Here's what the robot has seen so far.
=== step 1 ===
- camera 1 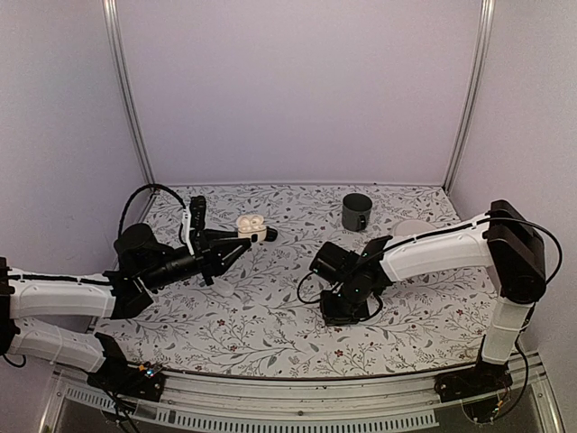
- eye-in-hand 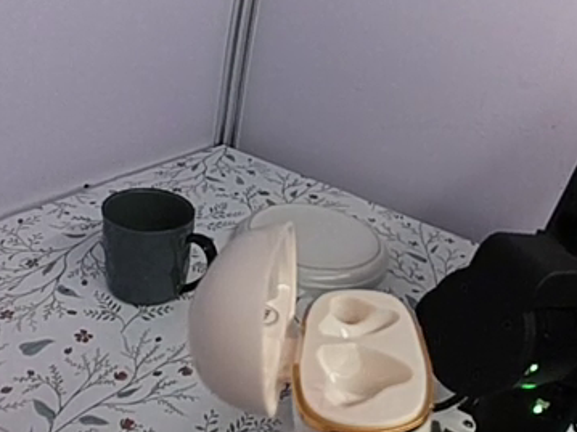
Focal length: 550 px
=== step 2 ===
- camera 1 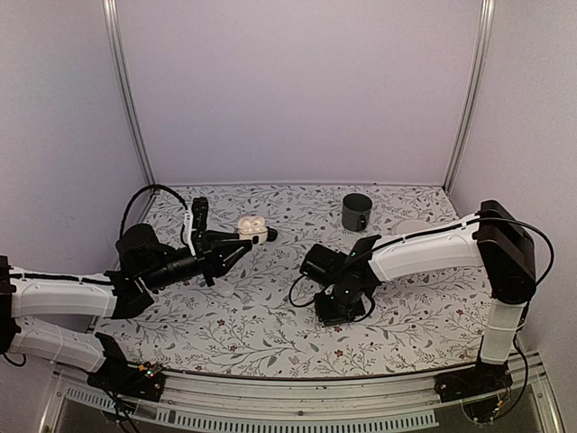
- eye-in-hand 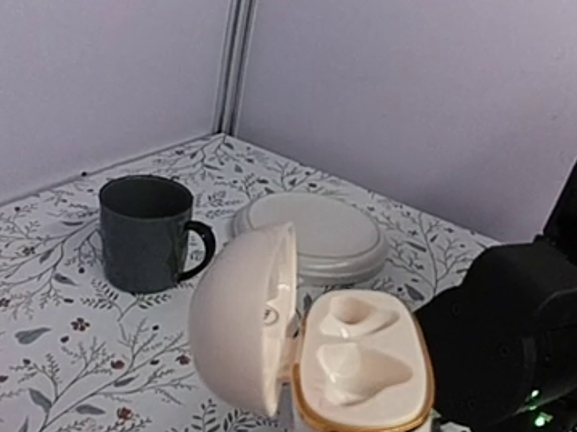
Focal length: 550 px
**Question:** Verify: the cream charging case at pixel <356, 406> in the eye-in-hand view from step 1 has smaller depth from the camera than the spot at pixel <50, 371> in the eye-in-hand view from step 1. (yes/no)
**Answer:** yes

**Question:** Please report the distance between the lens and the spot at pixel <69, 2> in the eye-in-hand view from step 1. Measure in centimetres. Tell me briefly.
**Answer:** Looks like 60.9 centimetres.

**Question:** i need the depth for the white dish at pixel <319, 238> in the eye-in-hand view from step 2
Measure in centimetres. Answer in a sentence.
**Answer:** The white dish at pixel <319, 238> in the eye-in-hand view from step 2 sits about 61.4 centimetres away.

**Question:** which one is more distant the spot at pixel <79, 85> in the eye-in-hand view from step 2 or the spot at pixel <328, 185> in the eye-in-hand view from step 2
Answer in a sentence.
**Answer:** The spot at pixel <328, 185> in the eye-in-hand view from step 2 lies farther out.

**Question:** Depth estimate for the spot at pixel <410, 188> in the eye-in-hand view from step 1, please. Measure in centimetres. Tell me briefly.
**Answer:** That's 83.3 centimetres.

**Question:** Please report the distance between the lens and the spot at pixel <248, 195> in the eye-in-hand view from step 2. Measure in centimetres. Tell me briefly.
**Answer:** It's 74.7 centimetres away.

